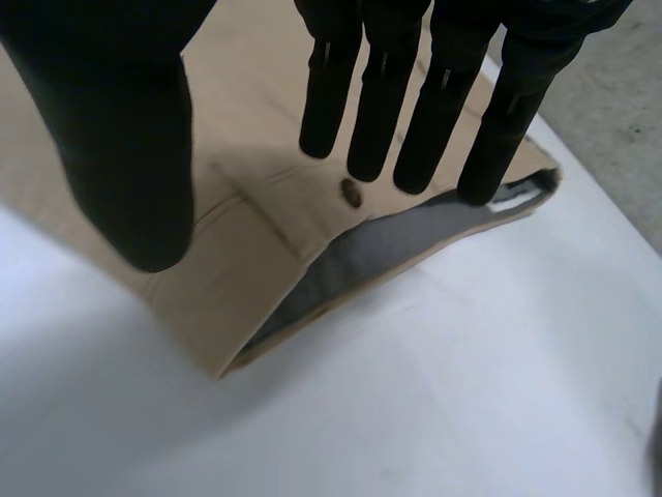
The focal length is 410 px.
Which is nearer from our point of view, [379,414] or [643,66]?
[379,414]

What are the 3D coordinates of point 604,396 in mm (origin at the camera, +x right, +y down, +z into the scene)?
(196, 107, 285)

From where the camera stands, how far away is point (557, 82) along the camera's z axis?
0.606m

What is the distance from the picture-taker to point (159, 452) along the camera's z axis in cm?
13.2

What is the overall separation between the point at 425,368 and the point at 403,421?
0.112 feet

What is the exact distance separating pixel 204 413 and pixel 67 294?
0.210 feet

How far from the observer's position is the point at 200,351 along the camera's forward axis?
0.495 feet

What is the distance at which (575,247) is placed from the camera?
40.3 centimetres

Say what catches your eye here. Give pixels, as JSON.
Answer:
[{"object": "tan cloth", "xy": [249, 104]}, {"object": "button", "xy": [352, 193]}]

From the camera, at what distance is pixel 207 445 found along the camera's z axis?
0.459 feet

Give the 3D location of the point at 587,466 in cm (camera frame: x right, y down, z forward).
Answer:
(15.2, 12.9, 23.6)

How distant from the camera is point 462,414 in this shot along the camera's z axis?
0.208 meters

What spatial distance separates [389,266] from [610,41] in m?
0.556

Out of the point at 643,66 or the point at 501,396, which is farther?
the point at 643,66

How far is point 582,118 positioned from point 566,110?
2.7cm

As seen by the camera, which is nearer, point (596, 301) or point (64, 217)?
point (64, 217)

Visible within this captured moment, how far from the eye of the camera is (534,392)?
0.810 ft

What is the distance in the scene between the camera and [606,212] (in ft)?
1.758
